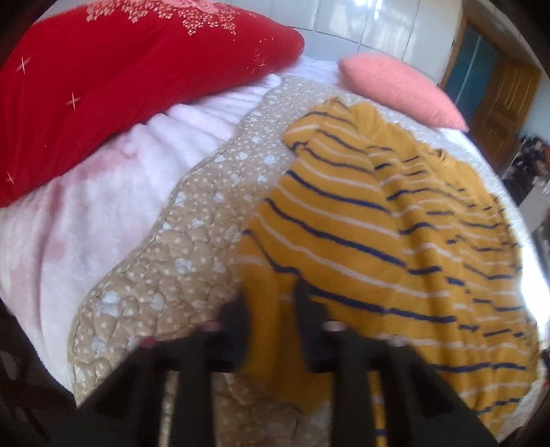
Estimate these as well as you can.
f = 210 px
Q1. The striped sweater near [378, 234] is how far from the camera in inches? No need to be exact. Don't use digits.
A1. Six inches.

Q2. the depth at point [157, 259] in inches? No need to be exact. Don't use digits.
A2. Five inches.

Q3. What is the distance between the camera and the red pillow near [120, 86] in inches? No need to be exact. Don't use digits.
A3. Six inches.

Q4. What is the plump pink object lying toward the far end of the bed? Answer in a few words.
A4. A pillow

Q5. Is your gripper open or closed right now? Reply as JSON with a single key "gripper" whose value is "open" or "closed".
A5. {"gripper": "open"}

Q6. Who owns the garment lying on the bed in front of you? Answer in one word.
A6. Unknown

